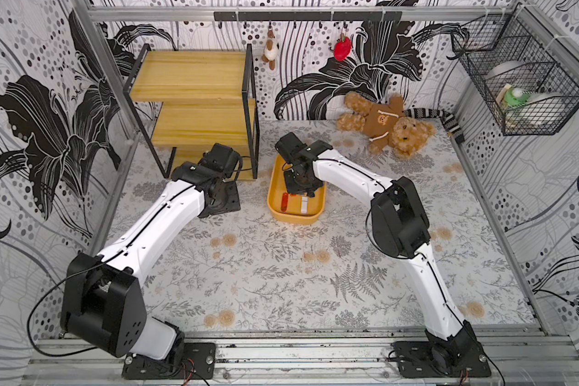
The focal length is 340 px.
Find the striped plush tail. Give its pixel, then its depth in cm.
(450, 122), 122.7 cm
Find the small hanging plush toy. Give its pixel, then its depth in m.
(270, 54), 0.960 m
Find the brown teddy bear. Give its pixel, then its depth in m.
(385, 124), 1.117 m
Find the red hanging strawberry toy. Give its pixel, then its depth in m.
(342, 48), 0.961 m
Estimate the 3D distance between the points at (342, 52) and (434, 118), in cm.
50.8
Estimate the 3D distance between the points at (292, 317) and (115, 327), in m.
0.49
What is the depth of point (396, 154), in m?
1.11
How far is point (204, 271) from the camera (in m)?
0.89
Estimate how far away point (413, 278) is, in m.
0.64
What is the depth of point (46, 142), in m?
0.80
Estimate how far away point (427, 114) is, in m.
1.22
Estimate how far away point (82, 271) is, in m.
0.42
